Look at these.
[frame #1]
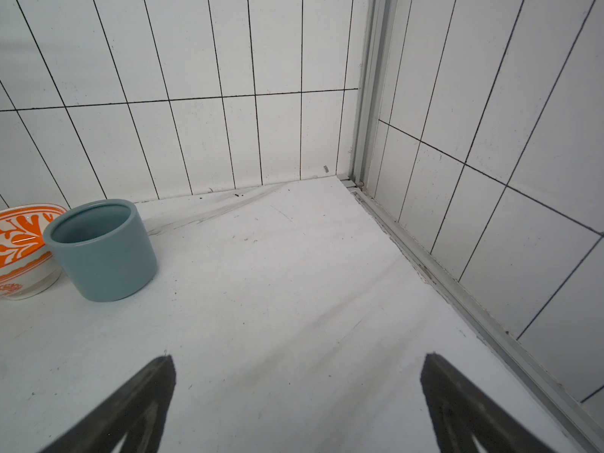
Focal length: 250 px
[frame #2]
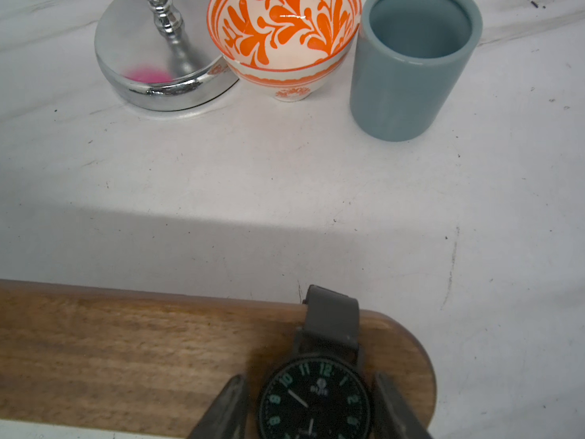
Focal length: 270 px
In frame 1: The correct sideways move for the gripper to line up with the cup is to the left.
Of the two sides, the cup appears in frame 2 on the right.
